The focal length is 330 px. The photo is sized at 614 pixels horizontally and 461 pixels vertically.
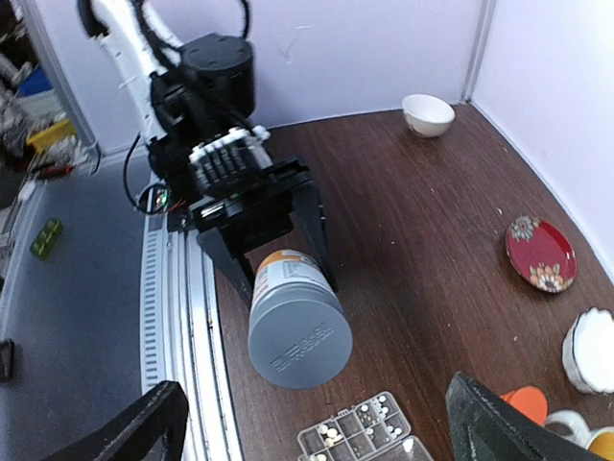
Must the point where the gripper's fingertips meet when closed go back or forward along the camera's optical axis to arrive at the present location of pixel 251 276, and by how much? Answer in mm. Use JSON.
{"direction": "forward", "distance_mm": 159}

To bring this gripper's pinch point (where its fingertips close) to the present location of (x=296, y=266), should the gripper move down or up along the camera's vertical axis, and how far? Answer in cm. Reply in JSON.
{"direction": "up", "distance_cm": 3.1}

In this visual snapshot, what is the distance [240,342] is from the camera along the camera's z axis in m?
0.42

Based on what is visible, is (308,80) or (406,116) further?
(308,80)

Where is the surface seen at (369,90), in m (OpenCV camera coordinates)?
(0.148, -0.349, 0.770)

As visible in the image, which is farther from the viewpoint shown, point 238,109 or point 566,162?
point 566,162

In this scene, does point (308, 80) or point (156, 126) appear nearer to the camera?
point (156, 126)

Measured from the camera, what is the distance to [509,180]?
0.60 metres

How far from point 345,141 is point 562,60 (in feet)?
1.72

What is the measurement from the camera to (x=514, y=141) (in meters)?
0.70

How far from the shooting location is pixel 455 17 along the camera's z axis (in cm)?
64.2

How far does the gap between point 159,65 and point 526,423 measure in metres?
0.38

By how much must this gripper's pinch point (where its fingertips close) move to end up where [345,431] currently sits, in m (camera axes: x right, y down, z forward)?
(0.040, 0.195, 0.252)

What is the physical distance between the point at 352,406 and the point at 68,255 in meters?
0.57

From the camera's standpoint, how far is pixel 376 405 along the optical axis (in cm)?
36.3

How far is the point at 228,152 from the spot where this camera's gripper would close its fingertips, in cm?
12.9

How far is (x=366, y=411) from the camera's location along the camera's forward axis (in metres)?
0.36

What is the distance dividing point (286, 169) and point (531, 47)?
2.317 ft

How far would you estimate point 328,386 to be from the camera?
15.16 inches

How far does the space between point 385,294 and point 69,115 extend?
75.2 centimetres

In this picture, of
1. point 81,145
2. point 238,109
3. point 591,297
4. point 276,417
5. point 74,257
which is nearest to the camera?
point 238,109

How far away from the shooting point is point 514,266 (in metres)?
0.46

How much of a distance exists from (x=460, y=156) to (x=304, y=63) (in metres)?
0.40

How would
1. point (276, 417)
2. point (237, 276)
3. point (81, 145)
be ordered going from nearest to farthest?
1. point (237, 276)
2. point (276, 417)
3. point (81, 145)

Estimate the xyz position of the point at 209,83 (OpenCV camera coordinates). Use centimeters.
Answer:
(-7.8, -11.0, 22.2)

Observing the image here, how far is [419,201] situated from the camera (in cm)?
57.2

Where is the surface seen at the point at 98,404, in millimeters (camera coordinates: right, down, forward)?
(-310, 256, 353)
